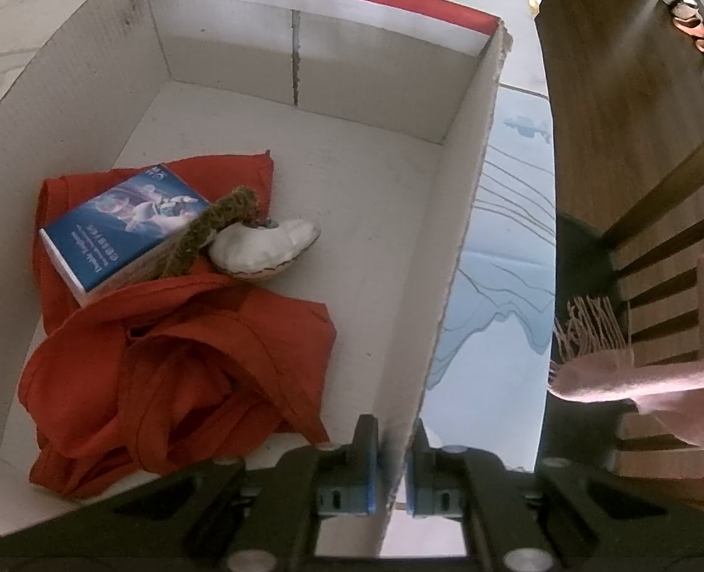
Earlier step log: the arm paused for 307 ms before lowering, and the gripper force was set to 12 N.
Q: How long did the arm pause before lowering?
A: The arm paused for 307 ms.
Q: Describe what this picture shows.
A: A gripper is at the edge of an open white box holding reddish-orange fabric, a blue and white packet and a small white stuffed-looking item, with a chair and a pink fringed fabric item off to the right.
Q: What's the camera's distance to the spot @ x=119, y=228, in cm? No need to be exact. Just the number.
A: 20
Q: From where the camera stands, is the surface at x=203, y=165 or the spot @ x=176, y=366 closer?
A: spot @ x=176, y=366
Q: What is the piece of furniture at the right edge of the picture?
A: A wooden chair
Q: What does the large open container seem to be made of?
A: It seems to be made of cardboard.
